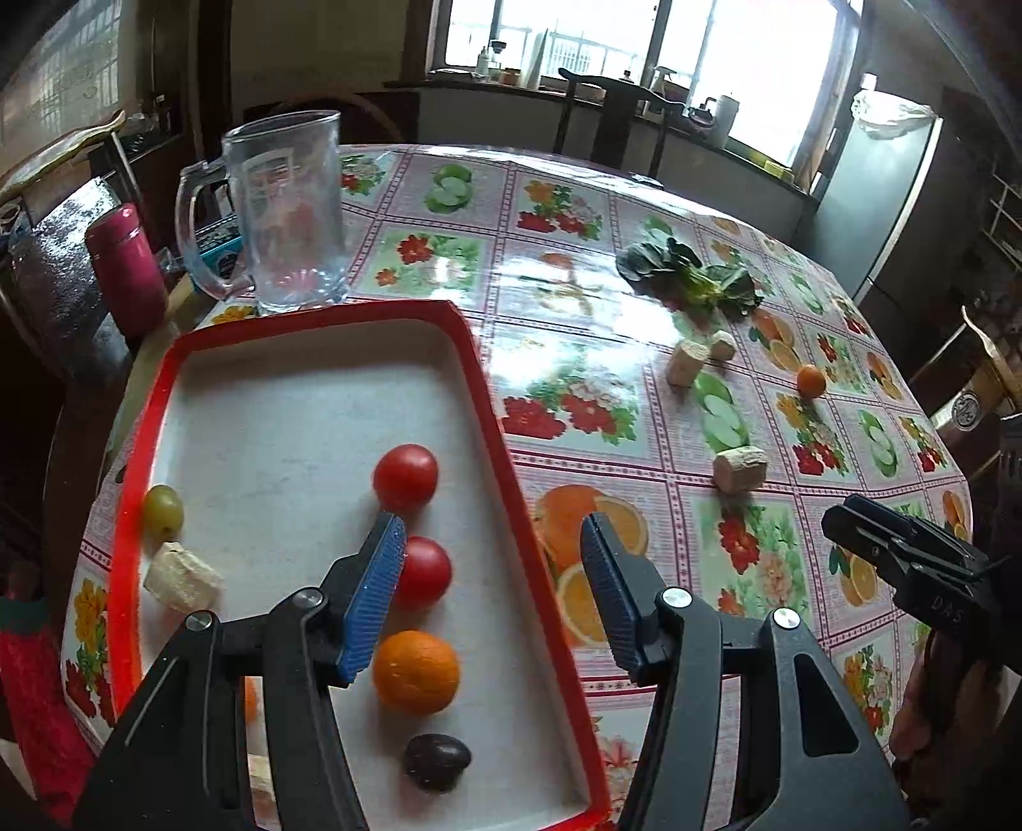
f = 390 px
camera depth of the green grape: 146 mm
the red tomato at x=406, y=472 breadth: 32 mm
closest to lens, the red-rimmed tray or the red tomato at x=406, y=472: The red tomato
